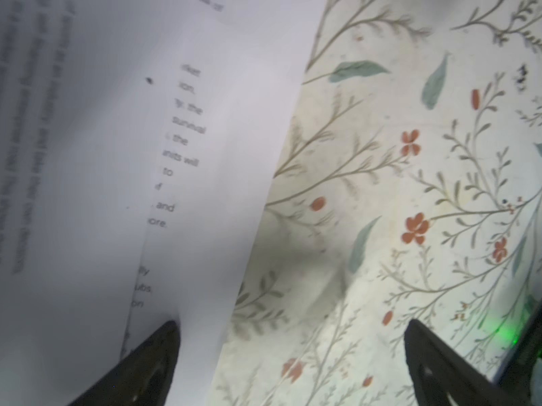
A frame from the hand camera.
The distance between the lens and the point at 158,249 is 3.8 inches.
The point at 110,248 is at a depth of 3.7 inches.
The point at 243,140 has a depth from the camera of 3.9 inches.
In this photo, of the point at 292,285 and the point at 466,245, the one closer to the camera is the point at 292,285.
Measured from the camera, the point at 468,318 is 5.6 inches away.
